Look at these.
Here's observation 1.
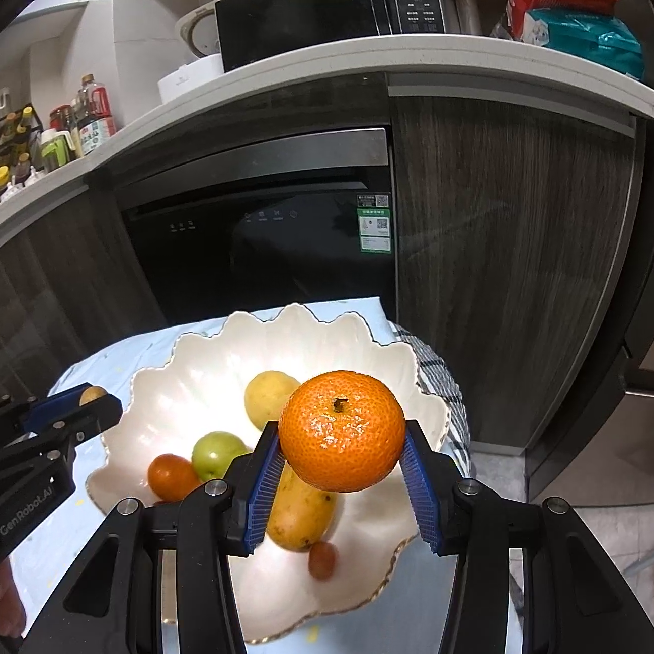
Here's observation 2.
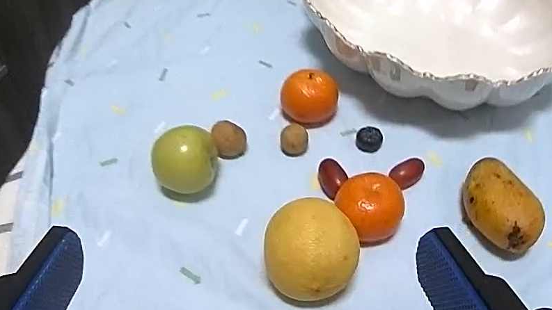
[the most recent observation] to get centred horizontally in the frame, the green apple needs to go right.
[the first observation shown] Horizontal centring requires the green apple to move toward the right.
